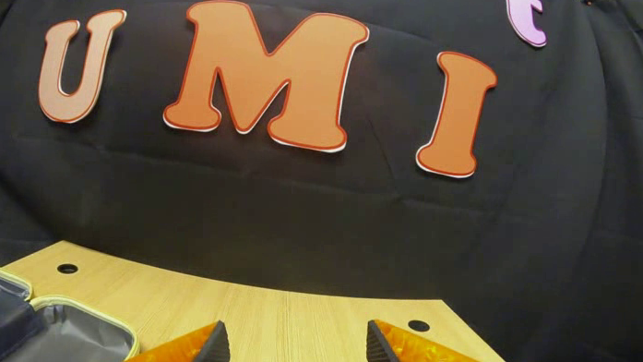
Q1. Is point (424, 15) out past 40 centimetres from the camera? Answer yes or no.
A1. yes

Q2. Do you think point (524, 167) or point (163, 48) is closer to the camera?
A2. Point (163, 48) is nearer the lens.

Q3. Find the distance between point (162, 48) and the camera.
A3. 49.3 centimetres.

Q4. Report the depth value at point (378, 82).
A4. Depth: 54.9 centimetres.

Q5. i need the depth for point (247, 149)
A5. Estimated at 55.7 centimetres.

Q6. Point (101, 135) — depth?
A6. I'd say 51.9 centimetres.

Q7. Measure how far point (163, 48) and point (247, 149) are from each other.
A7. 30.8 centimetres

